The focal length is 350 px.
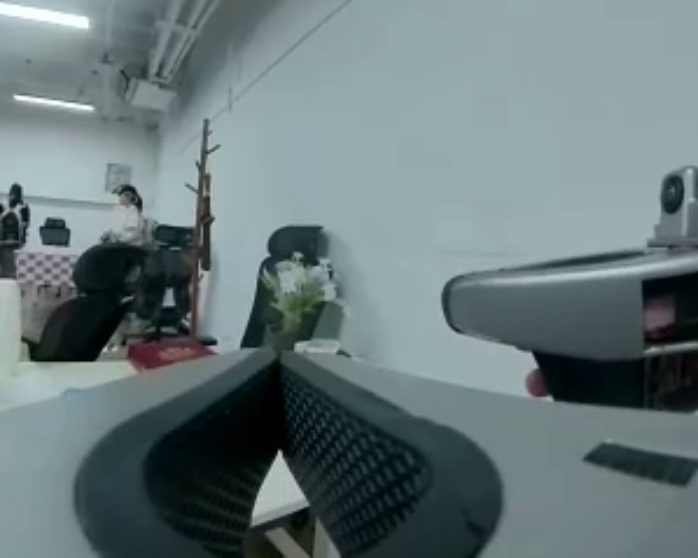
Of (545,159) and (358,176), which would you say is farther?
(358,176)

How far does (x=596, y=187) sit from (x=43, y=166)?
6.801 m

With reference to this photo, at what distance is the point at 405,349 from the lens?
1228 mm

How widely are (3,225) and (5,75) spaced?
256.1cm

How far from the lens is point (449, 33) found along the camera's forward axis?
0.924m

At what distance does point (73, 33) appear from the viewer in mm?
2936

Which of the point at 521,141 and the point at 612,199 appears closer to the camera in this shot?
the point at 612,199

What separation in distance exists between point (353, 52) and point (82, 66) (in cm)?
536.6

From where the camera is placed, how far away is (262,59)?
198.0 centimetres

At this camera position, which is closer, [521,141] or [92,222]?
[521,141]

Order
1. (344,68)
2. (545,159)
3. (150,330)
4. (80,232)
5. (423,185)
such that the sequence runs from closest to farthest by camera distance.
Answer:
(545,159) → (423,185) → (344,68) → (150,330) → (80,232)

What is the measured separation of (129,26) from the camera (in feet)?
9.594

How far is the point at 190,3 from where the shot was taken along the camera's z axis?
2.063 m

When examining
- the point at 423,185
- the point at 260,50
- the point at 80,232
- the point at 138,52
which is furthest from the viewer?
the point at 80,232

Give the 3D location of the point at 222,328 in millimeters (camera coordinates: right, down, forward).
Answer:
(-934, 402, 2625)

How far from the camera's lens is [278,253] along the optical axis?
1.566m

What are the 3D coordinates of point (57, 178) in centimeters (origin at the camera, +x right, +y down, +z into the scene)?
(-488.4, -139.3, 451.2)

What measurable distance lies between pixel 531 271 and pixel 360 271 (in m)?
1.251

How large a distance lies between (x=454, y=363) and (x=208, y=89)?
3.350 meters

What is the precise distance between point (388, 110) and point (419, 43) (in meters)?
0.266

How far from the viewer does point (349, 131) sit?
135.9 centimetres

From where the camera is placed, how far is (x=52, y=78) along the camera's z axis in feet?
12.529

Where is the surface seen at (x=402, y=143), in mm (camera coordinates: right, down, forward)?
(195, -452, 1146)
